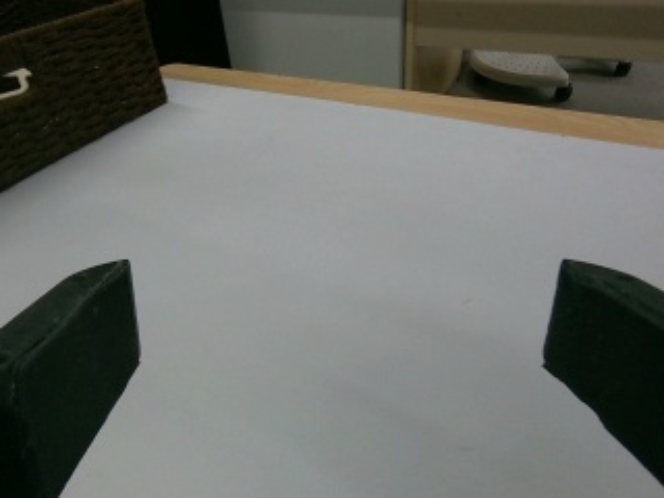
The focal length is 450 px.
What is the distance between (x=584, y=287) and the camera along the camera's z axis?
0.09 metres

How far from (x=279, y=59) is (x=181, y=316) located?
5.035ft

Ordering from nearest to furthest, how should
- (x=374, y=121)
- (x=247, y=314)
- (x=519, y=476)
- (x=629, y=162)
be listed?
1. (x=519, y=476)
2. (x=247, y=314)
3. (x=629, y=162)
4. (x=374, y=121)

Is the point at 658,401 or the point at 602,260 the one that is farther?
the point at 602,260

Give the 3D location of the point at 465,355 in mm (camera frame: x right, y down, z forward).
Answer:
(69, 56, 241)

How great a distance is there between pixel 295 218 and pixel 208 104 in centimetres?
26.5

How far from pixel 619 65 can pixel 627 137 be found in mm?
1765

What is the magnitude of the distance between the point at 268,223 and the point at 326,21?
134.2 centimetres

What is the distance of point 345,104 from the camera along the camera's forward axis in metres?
0.49

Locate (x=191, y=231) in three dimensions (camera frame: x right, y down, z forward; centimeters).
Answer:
(-10.8, -1.4, 34.1)

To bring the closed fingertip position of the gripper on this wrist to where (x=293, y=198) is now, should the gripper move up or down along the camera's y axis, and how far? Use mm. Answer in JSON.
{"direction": "up", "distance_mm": 47}

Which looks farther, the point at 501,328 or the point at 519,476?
the point at 501,328

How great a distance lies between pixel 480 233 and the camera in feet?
1.03

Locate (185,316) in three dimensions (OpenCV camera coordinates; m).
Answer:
(-0.091, 0.042, 0.275)

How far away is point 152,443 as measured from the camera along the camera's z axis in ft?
0.70

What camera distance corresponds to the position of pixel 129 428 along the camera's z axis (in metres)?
0.22

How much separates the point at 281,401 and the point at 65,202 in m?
0.29

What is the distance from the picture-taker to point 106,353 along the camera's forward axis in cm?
7.7

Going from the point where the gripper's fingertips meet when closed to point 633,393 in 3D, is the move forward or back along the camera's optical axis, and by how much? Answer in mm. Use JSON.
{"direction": "back", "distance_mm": 35}

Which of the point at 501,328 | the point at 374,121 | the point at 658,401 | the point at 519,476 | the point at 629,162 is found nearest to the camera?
the point at 658,401

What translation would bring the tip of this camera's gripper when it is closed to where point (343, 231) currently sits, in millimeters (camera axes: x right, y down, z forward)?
(7, -19, 214)

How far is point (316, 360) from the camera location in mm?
246

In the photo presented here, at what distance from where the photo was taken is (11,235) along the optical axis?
0.36 meters

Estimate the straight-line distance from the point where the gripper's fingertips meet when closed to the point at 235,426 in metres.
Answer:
0.14

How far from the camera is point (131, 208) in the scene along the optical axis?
0.37 meters

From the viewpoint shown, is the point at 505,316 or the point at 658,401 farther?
the point at 505,316

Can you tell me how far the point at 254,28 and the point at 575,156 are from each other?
4.860ft
